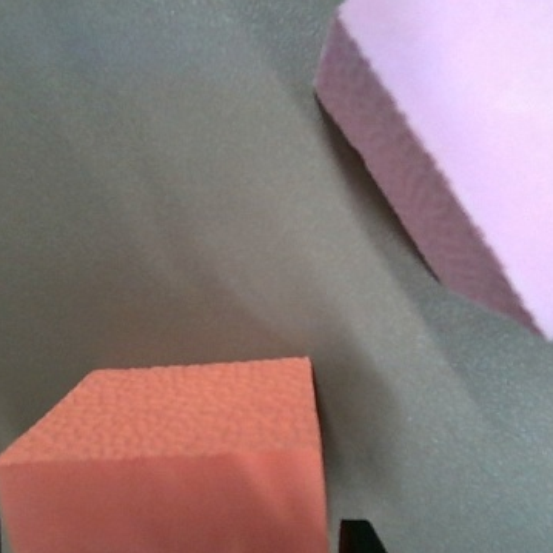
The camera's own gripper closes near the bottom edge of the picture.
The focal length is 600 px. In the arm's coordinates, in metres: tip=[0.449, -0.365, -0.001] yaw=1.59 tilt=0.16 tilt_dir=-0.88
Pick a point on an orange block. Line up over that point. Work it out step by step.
Orange block: at (174, 542)
Spot straight below the gripper: (175, 536)
Offset right in the picture ≈ 0.012 m
Offset up in the picture ≈ 0.035 m
Picture right, in the arm's axes = (cos(yaw), sin(yaw)) = (cos(1.59), sin(1.59)) = (-0.019, 1.000)
Picture up, in the arm's axes = (-sin(yaw), cos(yaw)) = (-1.000, -0.019)
Move = offset right · picture right + offset up · picture up = 0.012 · (-0.019, 1.000) + 0.035 · (-1.000, -0.019) = (-0.035, 0.011) m
Goal = tip + move = (0.449, -0.365) + (-0.035, 0.011) = (0.414, -0.354) m
Distance to move = √((-0.035)² + 0.011²) = 0.037 m
Lined up before the move (within 0.02 m)? 0.037 ≥ 0.02, so no
